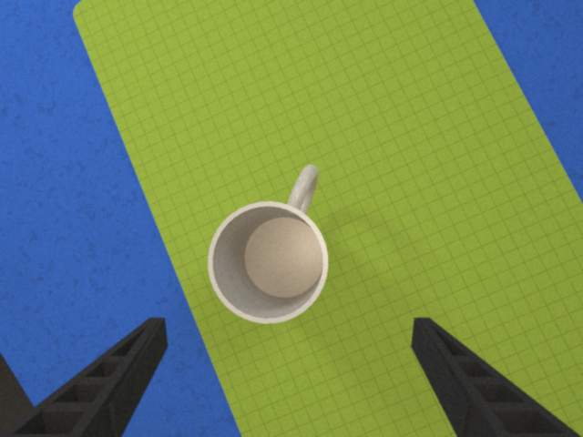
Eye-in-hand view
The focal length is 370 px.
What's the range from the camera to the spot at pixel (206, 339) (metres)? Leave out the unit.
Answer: 0.32
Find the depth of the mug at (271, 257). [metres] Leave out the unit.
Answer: 0.32
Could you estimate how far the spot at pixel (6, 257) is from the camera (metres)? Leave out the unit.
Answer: 0.35
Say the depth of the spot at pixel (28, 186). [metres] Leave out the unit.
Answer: 0.35
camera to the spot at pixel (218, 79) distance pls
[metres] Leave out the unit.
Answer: 0.34
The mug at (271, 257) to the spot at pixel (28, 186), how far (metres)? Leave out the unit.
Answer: 0.25
